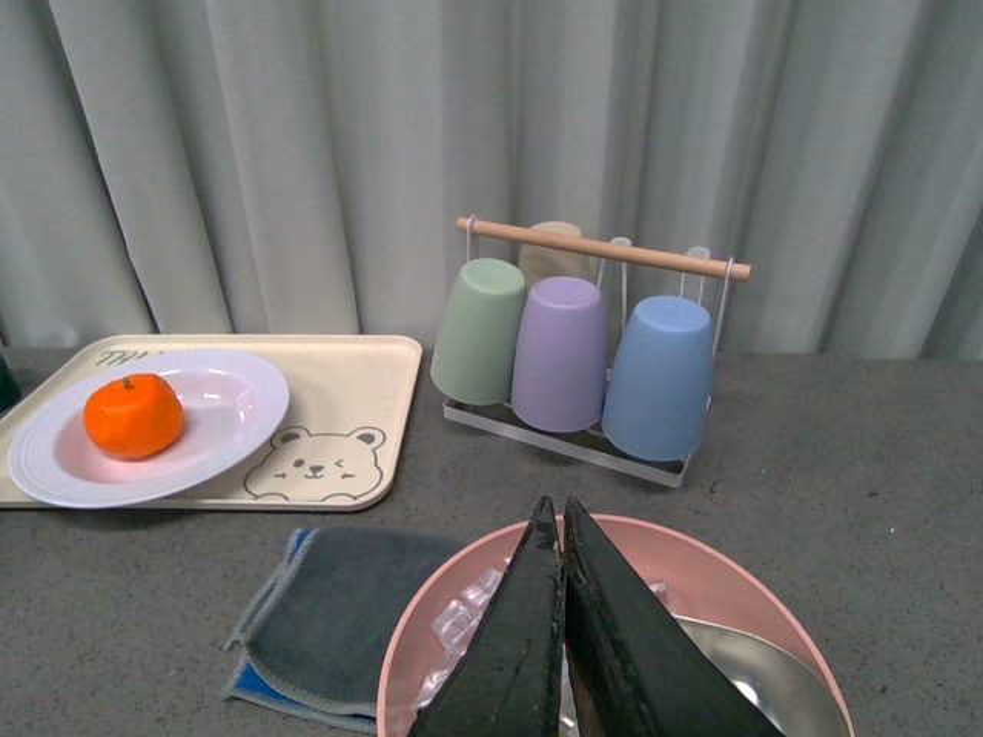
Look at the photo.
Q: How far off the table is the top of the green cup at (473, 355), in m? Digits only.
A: 0.163
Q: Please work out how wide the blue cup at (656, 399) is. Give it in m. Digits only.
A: 0.070
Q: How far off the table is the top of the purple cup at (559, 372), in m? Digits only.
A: 0.164
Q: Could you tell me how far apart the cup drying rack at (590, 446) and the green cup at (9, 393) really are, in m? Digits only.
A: 0.589
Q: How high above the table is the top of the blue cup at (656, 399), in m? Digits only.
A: 0.163
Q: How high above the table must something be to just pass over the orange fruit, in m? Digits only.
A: 0.067
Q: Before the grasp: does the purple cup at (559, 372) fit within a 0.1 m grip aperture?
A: Yes
